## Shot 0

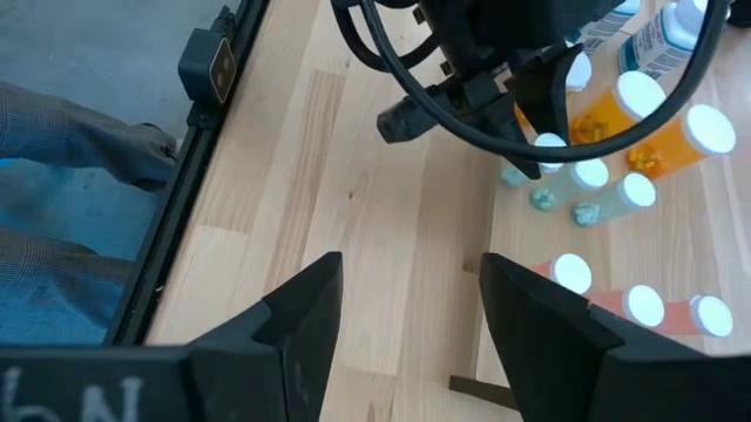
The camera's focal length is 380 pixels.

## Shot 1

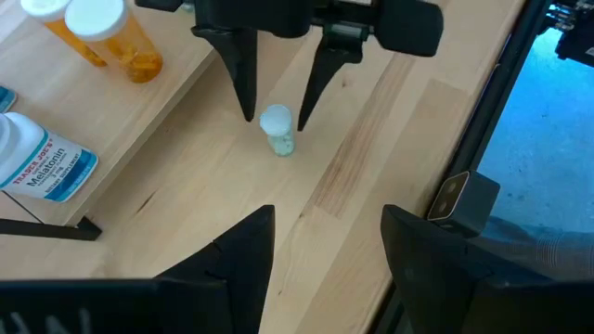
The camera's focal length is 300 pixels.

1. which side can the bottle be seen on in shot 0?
Right
